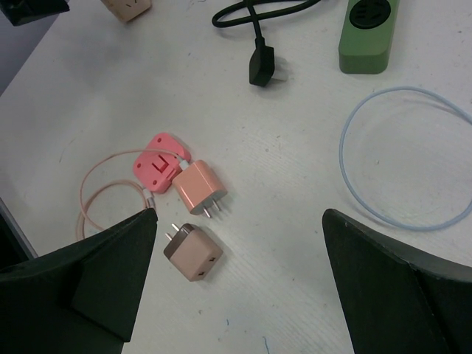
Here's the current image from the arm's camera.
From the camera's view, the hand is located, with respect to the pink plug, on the right.
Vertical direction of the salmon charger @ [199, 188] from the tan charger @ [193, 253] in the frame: up
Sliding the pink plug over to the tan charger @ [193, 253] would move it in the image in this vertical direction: down.
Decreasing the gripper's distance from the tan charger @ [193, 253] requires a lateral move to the left.
